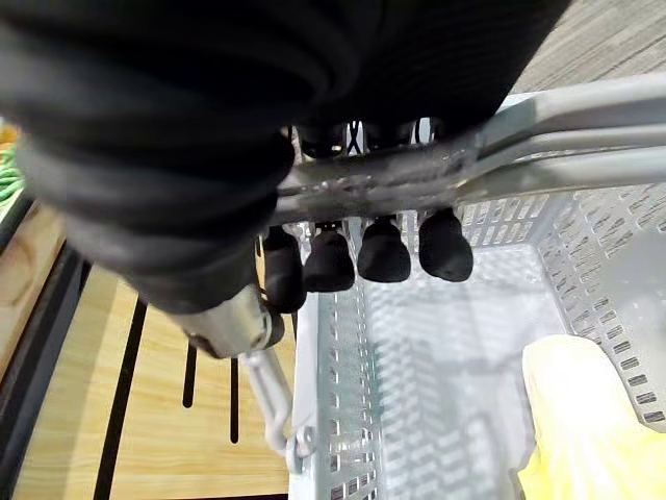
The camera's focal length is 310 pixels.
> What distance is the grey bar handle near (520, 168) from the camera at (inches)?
Somewhere near 3.5 in.
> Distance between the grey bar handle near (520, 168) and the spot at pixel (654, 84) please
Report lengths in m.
That's roughly 0.033 m.
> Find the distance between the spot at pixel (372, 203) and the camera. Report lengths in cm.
Roughly 10.2 cm.
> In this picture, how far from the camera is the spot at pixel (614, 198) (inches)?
The spot at pixel (614, 198) sits about 9.9 in away.
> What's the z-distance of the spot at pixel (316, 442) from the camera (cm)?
17.8 cm, roughly.
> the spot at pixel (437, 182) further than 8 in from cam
No.
